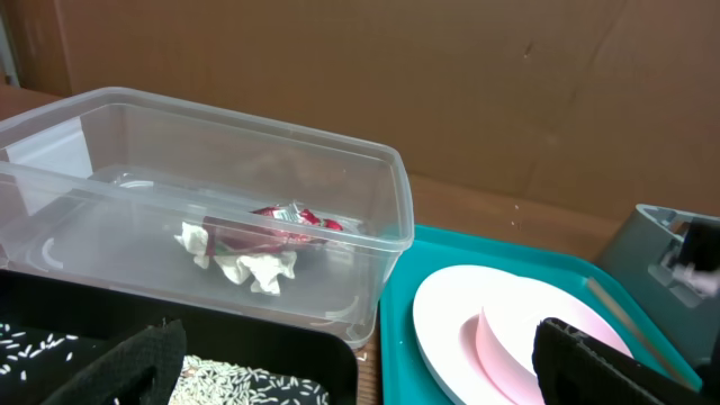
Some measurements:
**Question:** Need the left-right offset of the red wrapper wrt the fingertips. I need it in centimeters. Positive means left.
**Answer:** 9.0

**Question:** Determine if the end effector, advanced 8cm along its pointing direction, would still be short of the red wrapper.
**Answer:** Yes.

